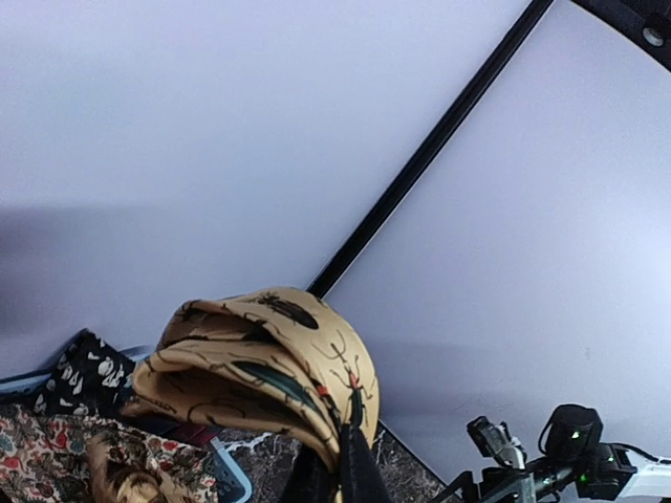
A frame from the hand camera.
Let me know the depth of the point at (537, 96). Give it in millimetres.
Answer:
The point at (537, 96) lies at roughly 569 millimeters from the camera.
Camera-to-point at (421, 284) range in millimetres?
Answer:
Seen from the camera, the point at (421, 284) lies at a depth of 704 millimeters.
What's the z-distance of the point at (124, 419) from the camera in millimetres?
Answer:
The z-distance from the camera to the point at (124, 419) is 323 millimeters.
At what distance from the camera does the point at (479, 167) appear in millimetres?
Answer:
Relative to the camera, the point at (479, 167) sits at a depth of 637 millimeters.
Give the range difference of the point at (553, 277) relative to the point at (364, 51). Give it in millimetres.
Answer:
The depth of the point at (553, 277) exceeds that of the point at (364, 51) by 244 millimeters.
